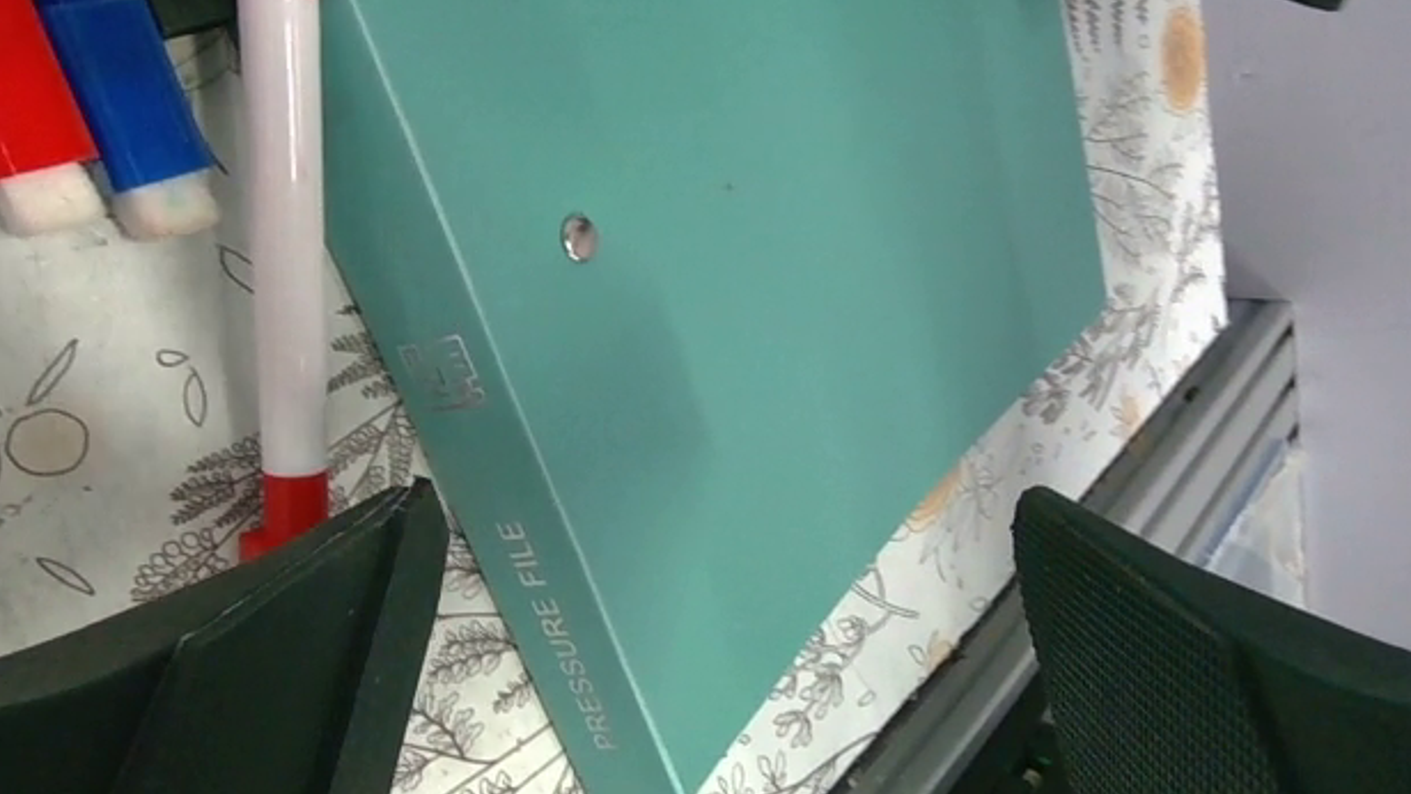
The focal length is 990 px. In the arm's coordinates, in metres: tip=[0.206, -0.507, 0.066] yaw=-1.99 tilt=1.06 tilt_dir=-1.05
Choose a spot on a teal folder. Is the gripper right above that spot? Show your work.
Teal folder: pixel (694, 28)
Where the gripper would land: (593, 470)
Gap right in the picture ≈ 0.029 m
Gap up in the picture ≈ 0.081 m
Picture right, in the arm's axes = (cos(yaw), sin(yaw)) = (cos(-1.99), sin(-1.99)) = (-0.407, -0.913)
Picture up, in the arm's axes = (-sin(yaw), cos(yaw)) = (0.913, -0.407)
Move = gap right * picture right + gap up * picture up = 0.029 * (-0.407, -0.913) + 0.081 * (0.913, -0.407) = (0.062, -0.059) m
Target = tip + move = (0.206, -0.507) + (0.062, -0.059) = (0.268, -0.566) m
Length of the move = sqrt(0.062^2 + (-0.059)^2) = 0.086 m
Lined up (within 0.02 m)? 0.086 >= 0.02, so no
